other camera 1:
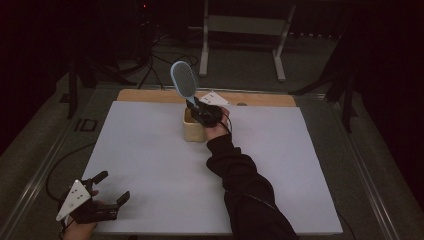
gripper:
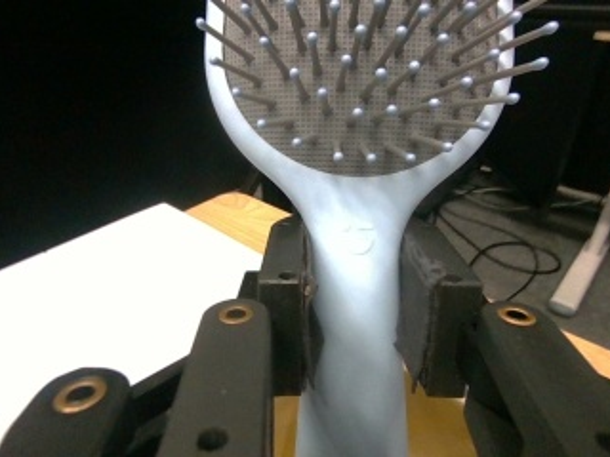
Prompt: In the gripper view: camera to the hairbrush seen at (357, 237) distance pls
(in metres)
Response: 0.084 m

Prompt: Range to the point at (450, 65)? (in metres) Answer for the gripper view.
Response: 0.082 m

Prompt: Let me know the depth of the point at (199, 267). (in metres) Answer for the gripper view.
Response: 0.357 m

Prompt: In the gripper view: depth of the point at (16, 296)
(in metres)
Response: 0.326 m

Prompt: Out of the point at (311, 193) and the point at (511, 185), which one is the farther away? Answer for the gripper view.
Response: The point at (511, 185)

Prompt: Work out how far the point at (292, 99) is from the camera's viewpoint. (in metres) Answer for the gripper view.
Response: 0.083 m

